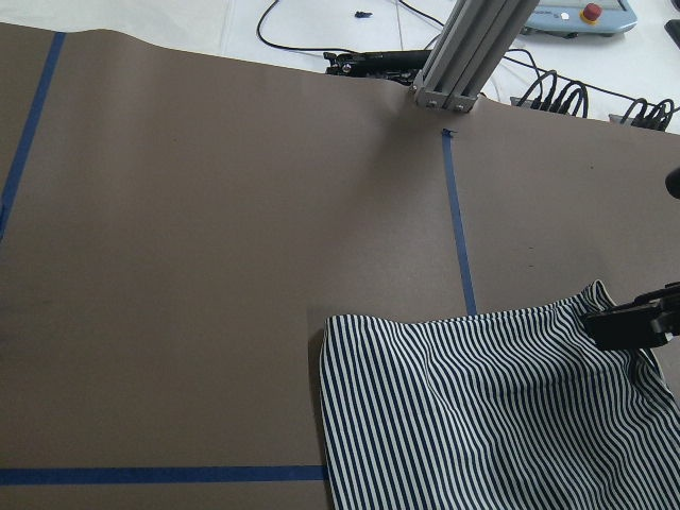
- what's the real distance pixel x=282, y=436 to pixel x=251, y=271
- 136 mm
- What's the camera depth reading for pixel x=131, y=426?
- 347 mm
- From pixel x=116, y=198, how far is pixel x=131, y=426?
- 190 mm
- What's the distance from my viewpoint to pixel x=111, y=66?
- 479 mm
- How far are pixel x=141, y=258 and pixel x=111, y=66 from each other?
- 211 mm
